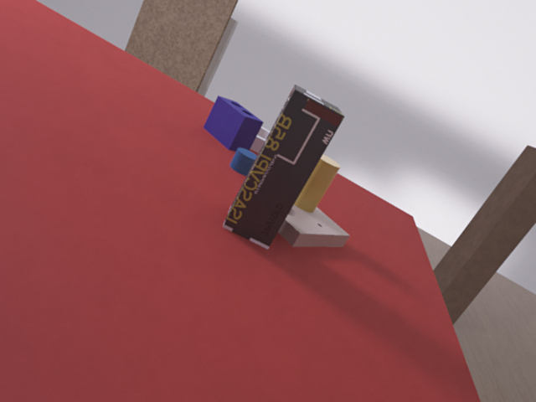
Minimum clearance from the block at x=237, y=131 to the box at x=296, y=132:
212 mm
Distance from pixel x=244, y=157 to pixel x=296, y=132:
206 mm
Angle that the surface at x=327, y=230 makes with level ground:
2°
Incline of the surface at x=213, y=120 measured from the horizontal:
90°
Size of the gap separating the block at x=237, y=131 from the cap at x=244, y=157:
56 mm
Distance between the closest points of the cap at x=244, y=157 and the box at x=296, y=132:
125 mm
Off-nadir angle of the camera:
71°
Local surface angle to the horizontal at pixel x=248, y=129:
90°
